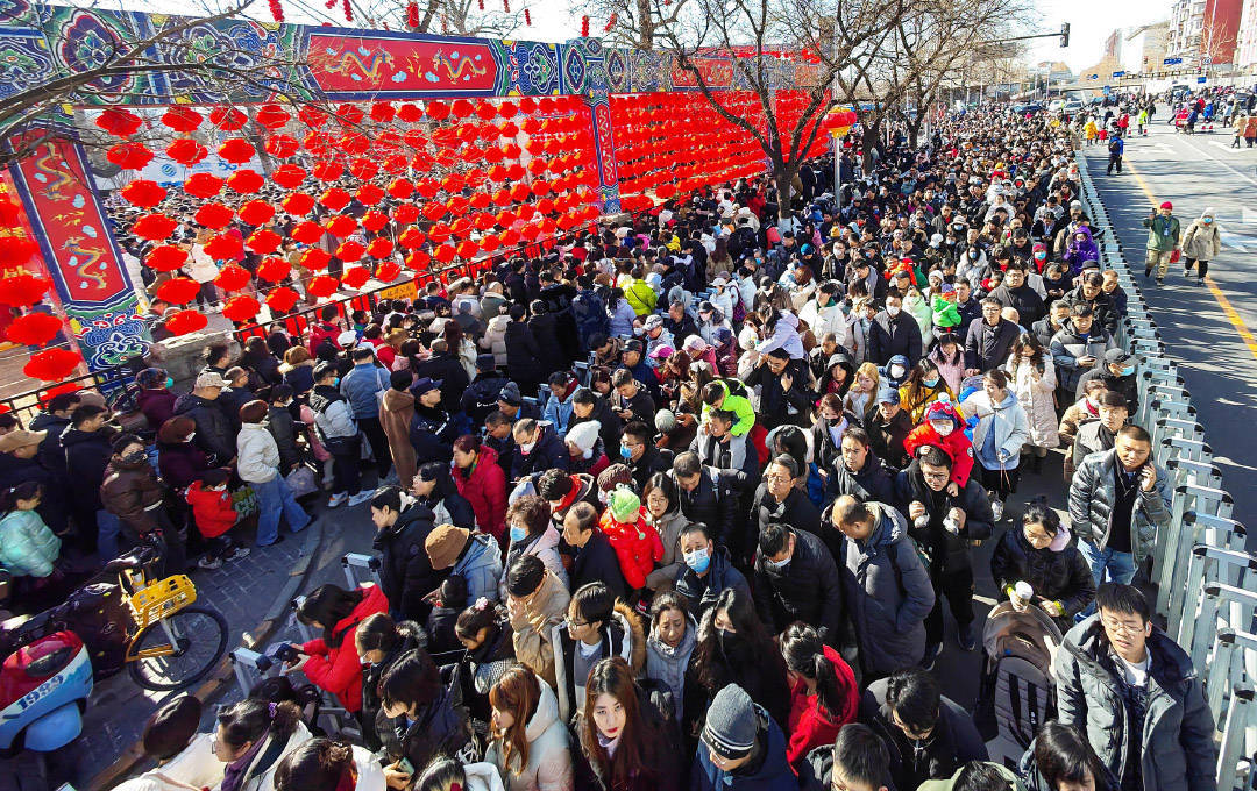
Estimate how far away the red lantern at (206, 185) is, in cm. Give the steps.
Edge pixels: (183, 183), (224, 183)
Actual span ≈ 41.7 cm
Span in pixels = 224 − 183 = 41 px
Focal length ≈ 670 px
Distance = focal length × actual span ÷ span in pixels = 670 × 41.7 ÷ 41 = 681.4 cm
